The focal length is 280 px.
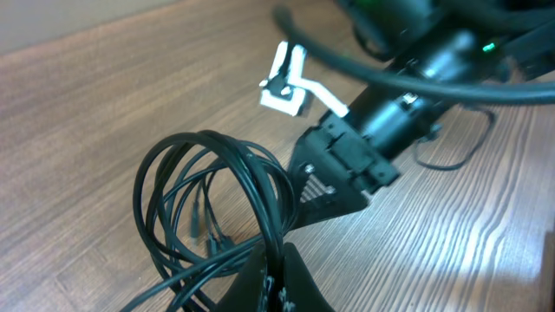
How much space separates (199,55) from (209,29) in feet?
0.225

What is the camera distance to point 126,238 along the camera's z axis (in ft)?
0.917

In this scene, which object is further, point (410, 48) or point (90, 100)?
point (90, 100)

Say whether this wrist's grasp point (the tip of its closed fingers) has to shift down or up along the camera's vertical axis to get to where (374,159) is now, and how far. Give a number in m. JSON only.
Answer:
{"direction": "up", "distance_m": 0.032}

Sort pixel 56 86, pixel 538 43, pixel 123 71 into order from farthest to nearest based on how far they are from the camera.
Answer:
pixel 123 71 > pixel 56 86 > pixel 538 43

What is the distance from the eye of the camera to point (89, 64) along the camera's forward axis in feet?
1.236

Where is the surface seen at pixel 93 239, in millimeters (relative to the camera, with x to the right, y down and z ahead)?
(-180, 81, 272)

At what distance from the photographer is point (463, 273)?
0.358 metres

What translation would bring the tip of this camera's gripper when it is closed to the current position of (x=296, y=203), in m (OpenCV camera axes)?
(0.015, 0.001, 0.117)

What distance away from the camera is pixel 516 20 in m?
0.146

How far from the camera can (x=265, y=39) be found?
50.0cm

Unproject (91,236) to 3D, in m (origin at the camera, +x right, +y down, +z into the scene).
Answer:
(-0.183, 0.078, 0.273)

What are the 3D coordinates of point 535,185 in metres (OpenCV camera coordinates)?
(0.448, 0.049, 0.485)

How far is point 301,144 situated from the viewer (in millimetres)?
197

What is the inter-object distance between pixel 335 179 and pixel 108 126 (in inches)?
11.33

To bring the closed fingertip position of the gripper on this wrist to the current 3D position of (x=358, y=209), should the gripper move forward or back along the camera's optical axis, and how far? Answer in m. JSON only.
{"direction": "forward", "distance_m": 0.094}

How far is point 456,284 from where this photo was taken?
13.67 inches

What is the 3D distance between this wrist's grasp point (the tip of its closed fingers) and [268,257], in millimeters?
10

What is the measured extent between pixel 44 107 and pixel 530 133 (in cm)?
82.1

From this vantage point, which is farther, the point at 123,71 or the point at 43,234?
the point at 123,71

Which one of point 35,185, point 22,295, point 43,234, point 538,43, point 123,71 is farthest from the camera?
point 123,71

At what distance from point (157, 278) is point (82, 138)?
184 mm

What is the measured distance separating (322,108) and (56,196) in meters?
0.354

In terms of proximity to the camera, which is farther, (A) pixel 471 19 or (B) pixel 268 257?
(A) pixel 471 19

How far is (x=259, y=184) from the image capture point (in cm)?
9.7

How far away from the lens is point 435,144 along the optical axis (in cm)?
47.1

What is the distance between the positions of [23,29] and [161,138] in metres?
0.226
